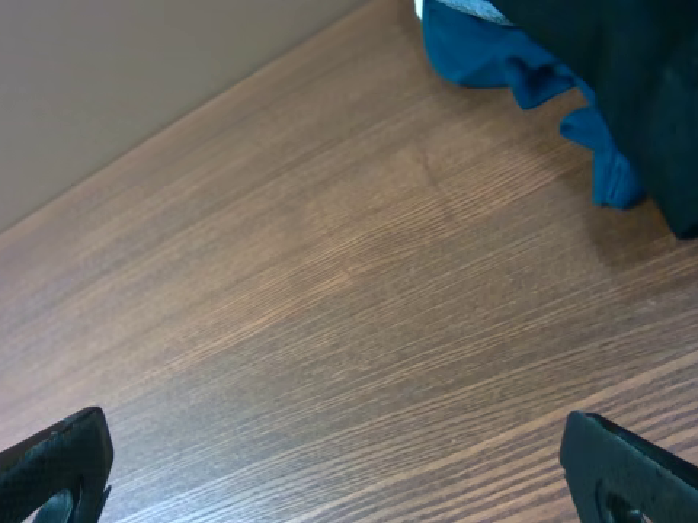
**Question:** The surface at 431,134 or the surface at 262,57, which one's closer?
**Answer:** surface at 431,134

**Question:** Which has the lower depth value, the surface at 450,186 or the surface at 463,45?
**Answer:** surface at 450,186

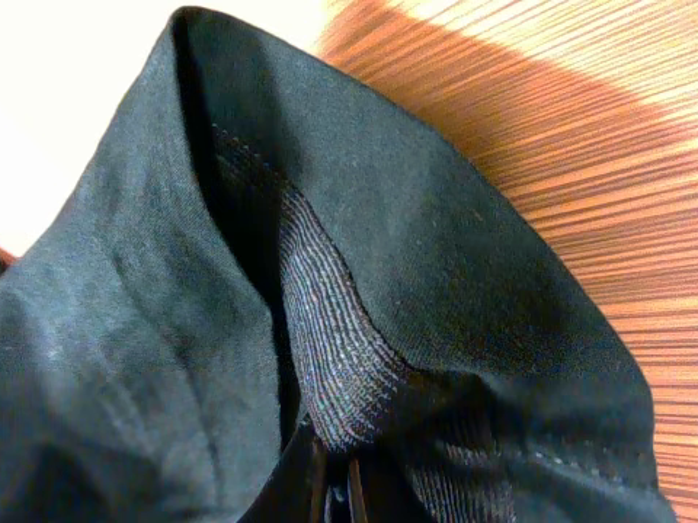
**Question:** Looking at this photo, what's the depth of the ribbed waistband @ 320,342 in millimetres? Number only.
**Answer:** 106

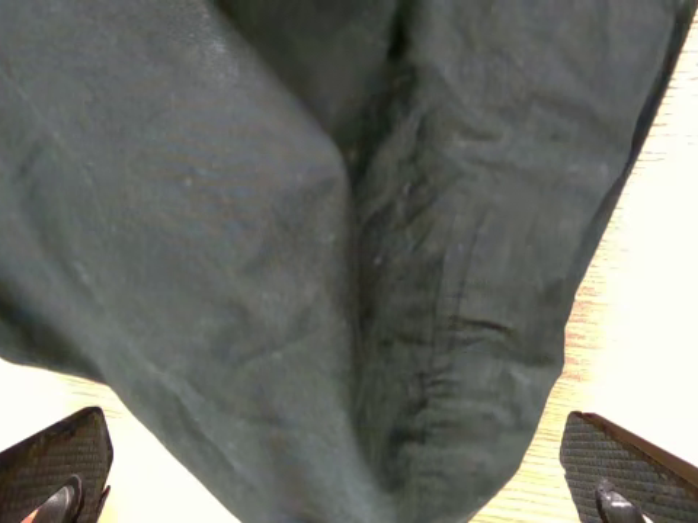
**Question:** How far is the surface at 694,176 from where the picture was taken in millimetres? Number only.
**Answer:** 167

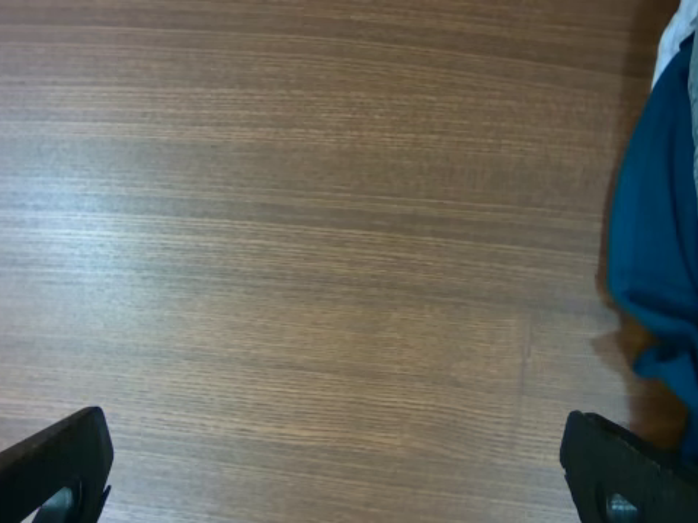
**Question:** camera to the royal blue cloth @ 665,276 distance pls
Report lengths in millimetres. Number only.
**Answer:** 295

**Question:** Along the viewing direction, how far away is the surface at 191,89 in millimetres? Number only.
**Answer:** 331

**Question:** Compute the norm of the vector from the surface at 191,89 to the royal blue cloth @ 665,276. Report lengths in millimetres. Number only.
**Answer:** 338

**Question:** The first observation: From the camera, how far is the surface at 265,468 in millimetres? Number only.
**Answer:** 244

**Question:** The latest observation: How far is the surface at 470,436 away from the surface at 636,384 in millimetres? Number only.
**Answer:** 115

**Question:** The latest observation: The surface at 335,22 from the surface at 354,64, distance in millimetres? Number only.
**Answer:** 33

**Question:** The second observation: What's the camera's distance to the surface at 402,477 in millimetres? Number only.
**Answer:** 65

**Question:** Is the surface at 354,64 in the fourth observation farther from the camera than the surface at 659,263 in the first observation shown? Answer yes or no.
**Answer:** yes

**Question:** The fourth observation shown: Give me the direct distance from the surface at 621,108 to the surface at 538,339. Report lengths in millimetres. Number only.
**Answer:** 164

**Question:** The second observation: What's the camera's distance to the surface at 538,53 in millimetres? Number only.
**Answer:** 89

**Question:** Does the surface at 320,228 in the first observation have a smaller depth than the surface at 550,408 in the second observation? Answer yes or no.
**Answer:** no

